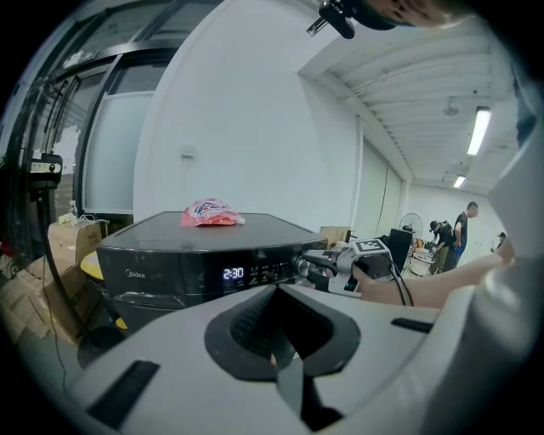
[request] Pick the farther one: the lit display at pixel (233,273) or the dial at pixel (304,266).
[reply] the dial
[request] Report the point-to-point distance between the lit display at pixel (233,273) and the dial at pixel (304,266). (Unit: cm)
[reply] 17 cm
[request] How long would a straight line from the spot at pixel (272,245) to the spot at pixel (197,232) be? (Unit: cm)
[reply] 20 cm
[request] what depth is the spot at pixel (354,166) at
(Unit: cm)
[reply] 148 cm
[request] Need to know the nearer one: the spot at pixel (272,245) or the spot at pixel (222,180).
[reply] the spot at pixel (272,245)
